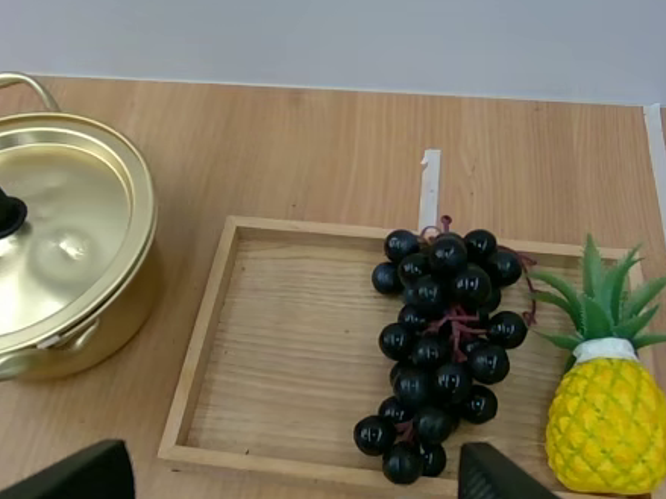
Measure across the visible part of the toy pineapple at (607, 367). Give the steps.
Physical size ≈ 11.8 cm
Opposite edges: (605, 264), (610, 491)
Apparent size = √((610 − 605)² + (491 − 264)²) = 227 px
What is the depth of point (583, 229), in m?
0.40
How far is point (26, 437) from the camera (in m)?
0.34
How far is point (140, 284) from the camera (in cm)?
34.3
